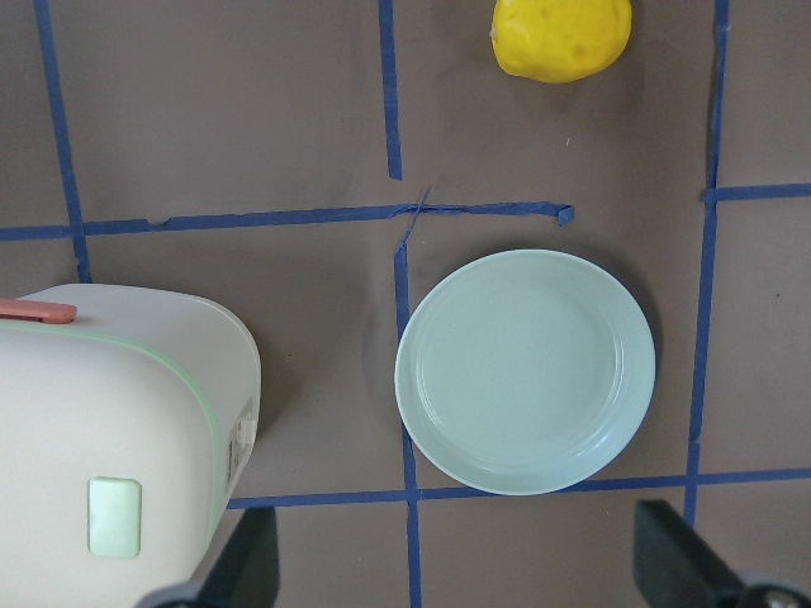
Input: In a coordinate system for this image where y increases upward, would the pale green button at (114, 499) get a lower y value than the orange handle?
Output: Yes.
Input: Tapping the orange handle on its left edge sends it which way, away from the centre or toward the centre of the image?
Output: Toward the centre.
Input: If I push the orange handle from its left side, will it move toward the centre or away from the centre of the photo?
Output: Toward the centre.
